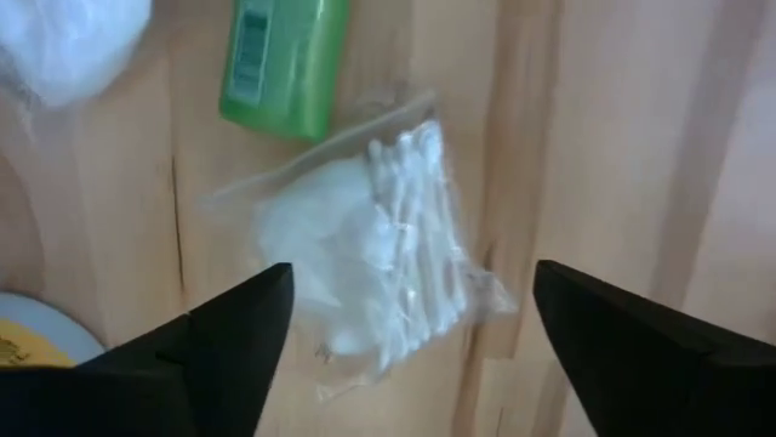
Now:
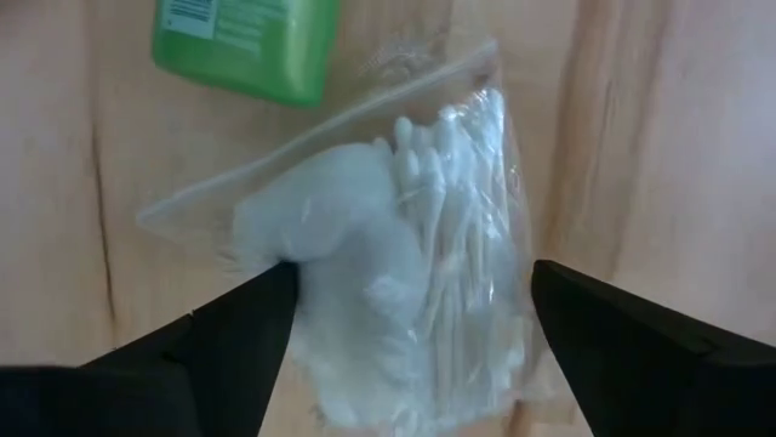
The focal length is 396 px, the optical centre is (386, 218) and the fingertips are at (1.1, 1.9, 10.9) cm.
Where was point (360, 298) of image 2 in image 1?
[350, 261]
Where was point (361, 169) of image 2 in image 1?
[348, 175]
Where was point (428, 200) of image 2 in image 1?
[392, 196]
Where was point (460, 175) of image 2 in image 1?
[413, 177]
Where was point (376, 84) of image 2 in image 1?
[357, 119]
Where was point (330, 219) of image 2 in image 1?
[327, 209]
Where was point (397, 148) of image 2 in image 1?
[370, 161]
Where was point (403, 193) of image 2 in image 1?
[376, 190]
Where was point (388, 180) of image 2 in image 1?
[366, 182]
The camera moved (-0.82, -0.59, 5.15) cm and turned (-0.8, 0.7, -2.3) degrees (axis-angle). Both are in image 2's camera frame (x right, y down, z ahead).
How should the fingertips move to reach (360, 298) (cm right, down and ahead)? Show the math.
Same point in image 1: (350, 261)
Lens distortion: small
With the camera's turn undone = (350, 261) rotated by (0.8, -0.7, 2.3) degrees = (344, 254)
Parallax in y = 254 - 298 = -44 px
Pixels from centre = 254 - 218 = 36 px
Depth = (focal length * move down - pixels from centre * move ahead) / parallax = (396 * (-0.59) - 36 * 5.15) / (-44) = (-233.64 - 185.4) / (-44) = -419.04 / (-44) = 9.5 cm
Right of the camera = (x - centre x) * depth / focal length = (360 - 386) * 9.5 / 396 = -0.6 cm
Down from the camera = (y - centre y) * depth / focal length = (298 - 218) * 9.5 / 396 = 1.9 cm
From the fingertips = (right, down, depth) - fingertips = (-0.6, 1.9, 9.5) - (1.1, 1.9, 10.9) = (-1.7, 0.0, -1.4) cm
Between the fingers? yes
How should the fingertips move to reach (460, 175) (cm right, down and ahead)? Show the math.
Same point in image 1: (413, 177)
Lens distortion: small
With the camera's turn undone = (413, 177) rotated by (0.8, -0.7, 2.3) degrees = (410, 172)
Parallax in x = 410 - 460 = -50 px
Pixels from centre = 410 - 386 = 24 px
Depth = (focal length * move right - pixels from centre * move ahead) / parallax = (396 * (-0.82) - 24 * 5.15) / (-50) = (-324.72 - 123.6) / (-50) = -448.32 / (-50) = 9.0 cm
Right of the camera = (x - centre x) * depth / focal length = (460 - 386) * 9.0 / 396 = 1.7 cm
Down from the camera = (y - centre y) * depth / focal length = (175 - 218) * 9.0 / 396 = -1.0 cm
From the fingertips = (right, down, depth) - fingertips = (1.7, -1.0, 9.0) - (1.1, 1.9, 10.9) = (0.6, -2.9, -1.9) cm
Between the fingers? no
